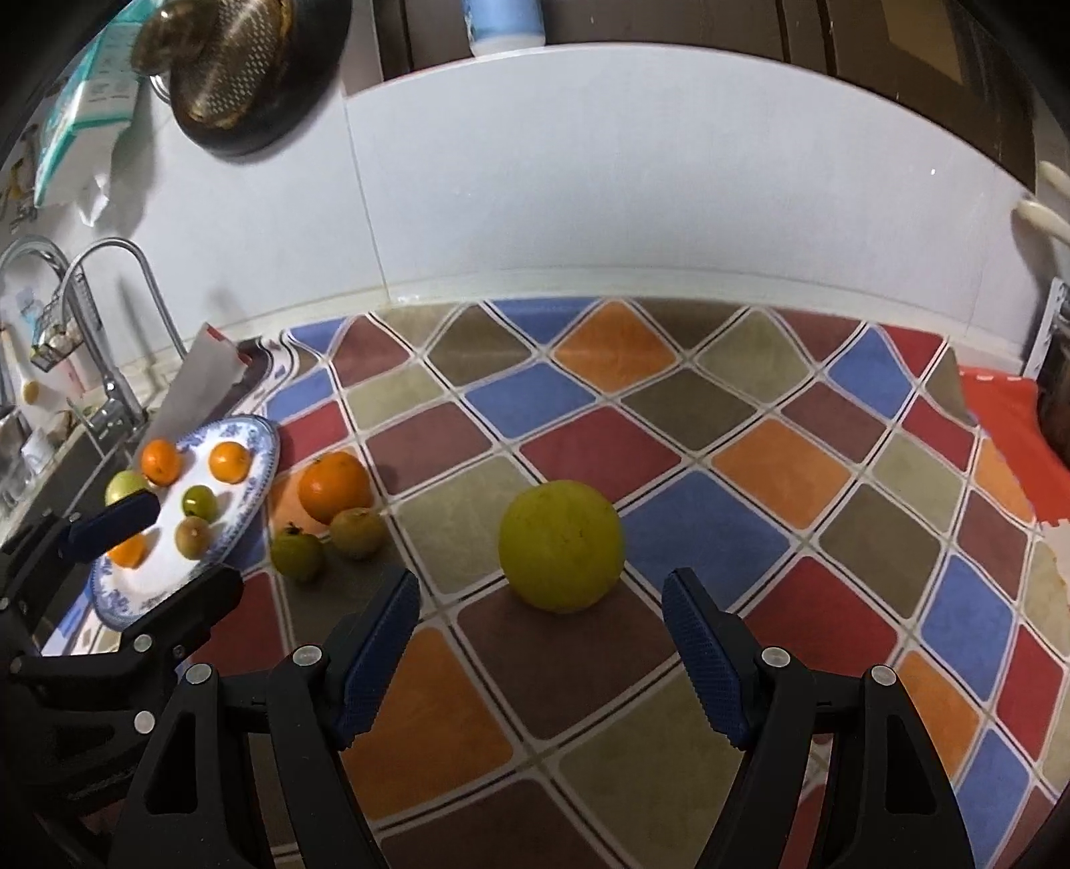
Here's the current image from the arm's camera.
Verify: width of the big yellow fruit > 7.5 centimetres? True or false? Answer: False
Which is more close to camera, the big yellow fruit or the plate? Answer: big yellow fruit
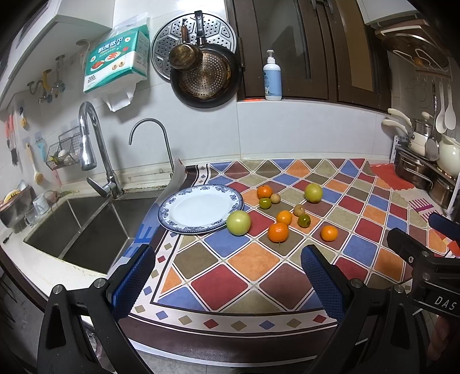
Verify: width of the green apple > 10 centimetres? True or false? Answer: False
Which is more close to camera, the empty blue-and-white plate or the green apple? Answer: green apple
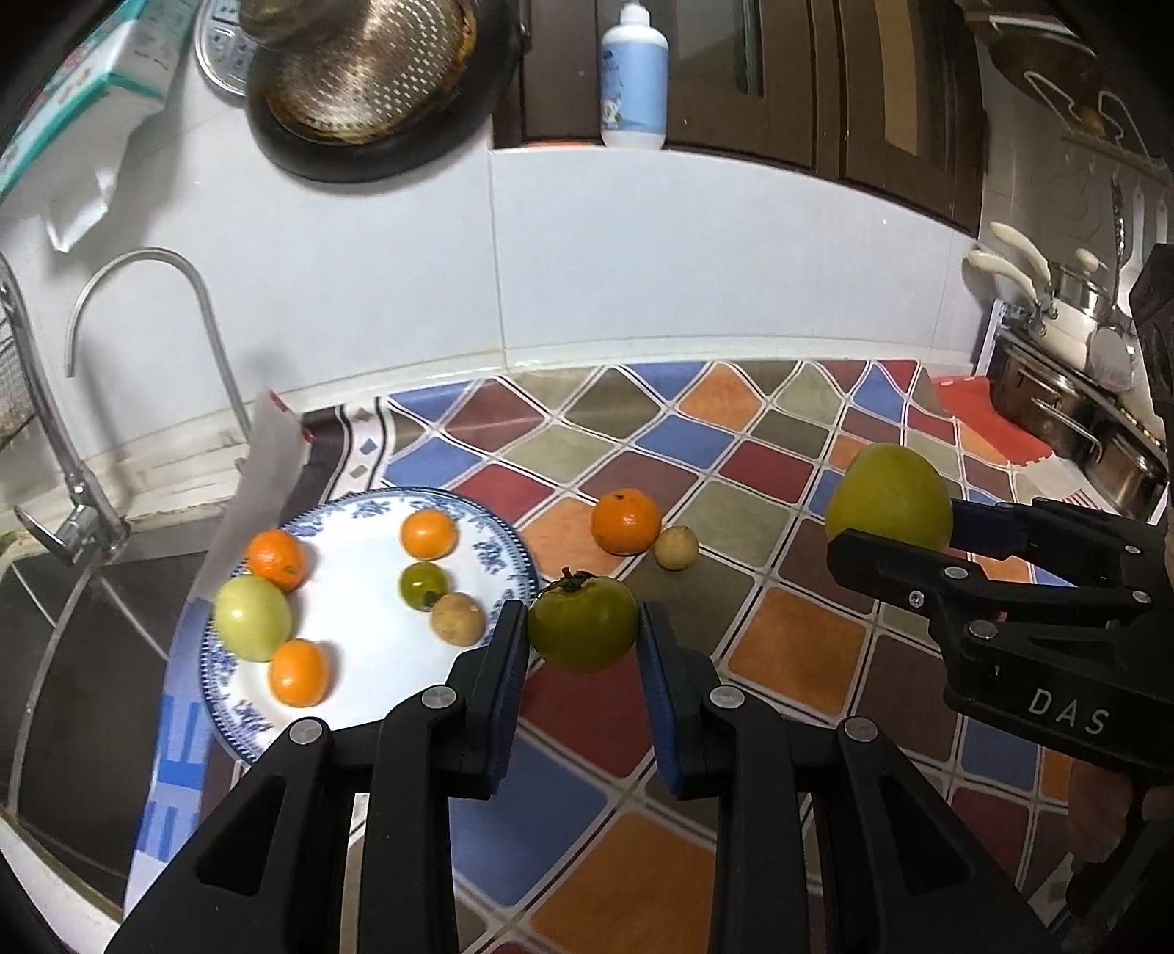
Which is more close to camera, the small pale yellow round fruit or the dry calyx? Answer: dry calyx
